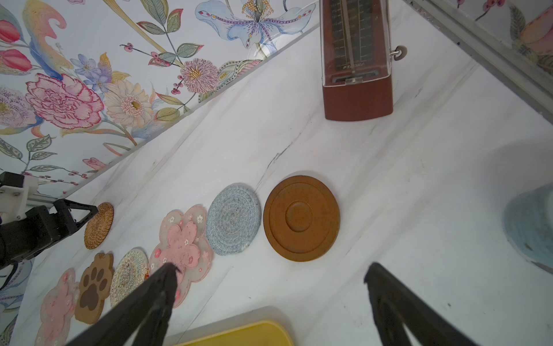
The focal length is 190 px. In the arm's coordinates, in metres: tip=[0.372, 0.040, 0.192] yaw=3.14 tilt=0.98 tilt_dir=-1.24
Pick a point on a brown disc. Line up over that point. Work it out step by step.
Brown disc: pixel (302, 212)
Going straight down, the gripper lands at: (329, 265)
Error right in the image ≈ -0.027 m
Error up in the image ≈ 0.064 m
Image right, in the arm's axes = (cos(yaw), sin(yaw)) = (cos(3.14), sin(3.14)) = (-1.000, 0.002)
Image up, in the arm's axes = (-sin(yaw), cos(yaw)) = (-0.002, -1.000)
Move = error right × image right + error up × image up = -0.027 × (-1.000, 0.002) + 0.064 × (-0.002, -1.000) = (0.027, -0.064) m
Goal = tip + move = (0.372, 0.040) + (0.027, -0.064) = (0.399, -0.024) m
Distance to move = √(0.027² + (-0.064)²) = 0.069 m
Lined up before moving (within 0.02 m)? 0.069 ≥ 0.02, so no
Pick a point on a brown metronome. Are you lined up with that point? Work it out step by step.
Brown metronome: pixel (356, 52)
Going straight down, the gripper lands at: (329, 265)
Error right in the image ≈ 0.074 m
Error up in the image ≈ 0.205 m
Image right, in the arm's axes = (cos(yaw), sin(yaw)) = (cos(3.14), sin(3.14)) = (-1.000, 0.002)
Image up, in the arm's axes = (-sin(yaw), cos(yaw)) = (-0.002, -1.000)
Move = error right × image right + error up × image up = 0.074 × (-1.000, 0.002) + 0.205 × (-0.002, -1.000) = (-0.074, -0.205) m
Goal = tip + move = (0.372, 0.040) + (-0.074, -0.205) = (0.298, -0.165) m
Distance to move = √((-0.074)² + (-0.205)²) = 0.218 m
Lined up (within 0.02 m)? 0.218 ≥ 0.02, so no
